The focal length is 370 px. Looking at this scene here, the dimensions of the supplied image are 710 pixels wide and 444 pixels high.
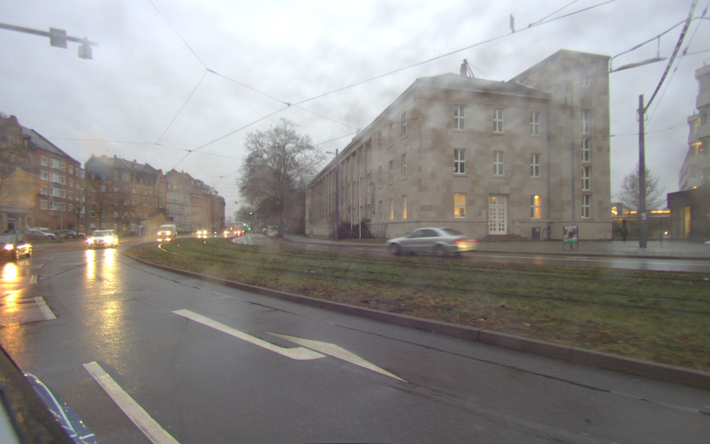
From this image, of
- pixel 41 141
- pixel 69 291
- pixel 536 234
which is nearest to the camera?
pixel 69 291

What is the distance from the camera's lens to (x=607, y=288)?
801 cm

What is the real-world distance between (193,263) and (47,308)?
26.4ft

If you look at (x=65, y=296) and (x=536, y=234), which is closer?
(x=65, y=296)

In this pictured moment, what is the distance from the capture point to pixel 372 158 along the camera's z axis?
133ft

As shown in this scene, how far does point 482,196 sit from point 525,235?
16.7 feet

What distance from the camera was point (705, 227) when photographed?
3917cm

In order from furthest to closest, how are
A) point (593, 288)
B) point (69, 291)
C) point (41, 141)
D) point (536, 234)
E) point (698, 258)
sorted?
point (41, 141)
point (536, 234)
point (698, 258)
point (69, 291)
point (593, 288)

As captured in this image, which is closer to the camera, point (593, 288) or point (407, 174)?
point (593, 288)

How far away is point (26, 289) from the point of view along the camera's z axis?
9.64m

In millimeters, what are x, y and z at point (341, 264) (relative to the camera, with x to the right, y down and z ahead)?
(-335, 1671, 14467)

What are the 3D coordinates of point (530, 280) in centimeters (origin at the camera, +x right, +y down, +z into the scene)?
(464, 149, 946)

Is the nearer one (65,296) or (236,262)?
(65,296)

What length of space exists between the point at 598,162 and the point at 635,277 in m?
26.1

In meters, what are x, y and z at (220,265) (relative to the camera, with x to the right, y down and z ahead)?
(-4.97, 1.70, 14.25)

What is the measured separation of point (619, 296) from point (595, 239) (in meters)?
28.6

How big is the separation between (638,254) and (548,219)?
16232 millimetres

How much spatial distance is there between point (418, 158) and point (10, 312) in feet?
84.7

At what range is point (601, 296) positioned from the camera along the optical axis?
6987mm

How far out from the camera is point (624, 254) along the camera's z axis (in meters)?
16.1

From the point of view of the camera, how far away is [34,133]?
7664 cm

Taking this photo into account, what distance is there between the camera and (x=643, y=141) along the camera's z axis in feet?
71.9

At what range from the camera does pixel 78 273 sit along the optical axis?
43.7 ft
